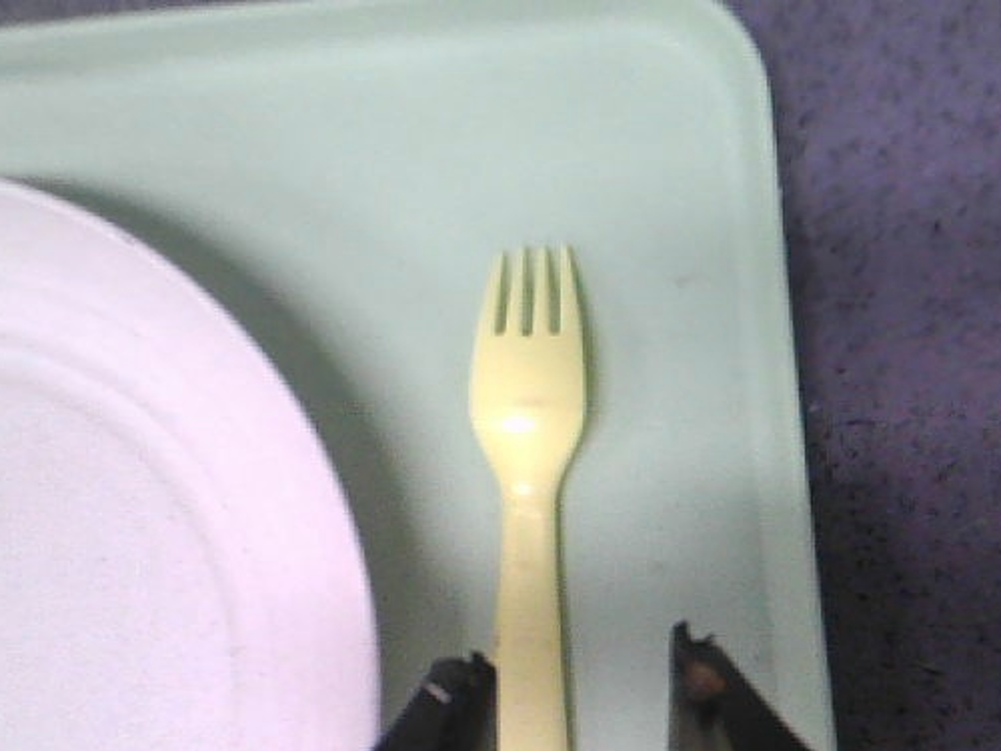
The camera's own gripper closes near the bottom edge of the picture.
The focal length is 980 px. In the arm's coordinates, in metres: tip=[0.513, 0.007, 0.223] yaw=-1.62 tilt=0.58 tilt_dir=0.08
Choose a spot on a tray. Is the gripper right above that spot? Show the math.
Tray: pixel (333, 161)
Going straight down, the gripper lands at: (621, 704)
Offset right in the picture ≈ -0.063 m
Offset up in the picture ≈ 0.126 m
Picture right, in the arm's axes = (cos(yaw), sin(yaw)) = (cos(-1.62), sin(-1.62)) = (-0.049, -0.999)
Picture up, in the arm's axes = (-sin(yaw), cos(yaw)) = (0.999, -0.049)
Move = offset right × picture right + offset up × picture up = -0.063 × (-0.049, -0.999) + 0.126 × (0.999, -0.049) = (0.129, 0.057) m
New position = tip + move = (0.513, 0.007) + (0.129, 0.057) = (0.642, 0.064) m
Distance to move = √(0.129² + 0.057²) = 0.141 m
Lined up (within 0.02 m)? 0.141 ≥ 0.02, so no
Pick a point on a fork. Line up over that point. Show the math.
Fork: pixel (529, 351)
Going straight down, the gripper lands at: (621, 704)
Offset right in the picture ≈ -0.017 m
Offset up in the picture ≈ 0.076 m
Picture right, in the arm's axes = (cos(yaw), sin(yaw)) = (cos(-1.62), sin(-1.62)) = (-0.049, -0.999)
Picture up, in the arm's axes = (-sin(yaw), cos(yaw)) = (0.999, -0.049)
Move = offset right × picture right + offset up × picture up = -0.017 × (-0.049, -0.999) + 0.076 × (0.999, -0.049) = (0.077, 0.013) m
New position = tip + move = (0.513, 0.007) + (0.077, 0.013) = (0.590, 0.020) m
Distance to move = √(0.077² + 0.013²) = 0.078 m
Lined up before the move (within 0.02 m)? 0.078 ≥ 0.02, so no
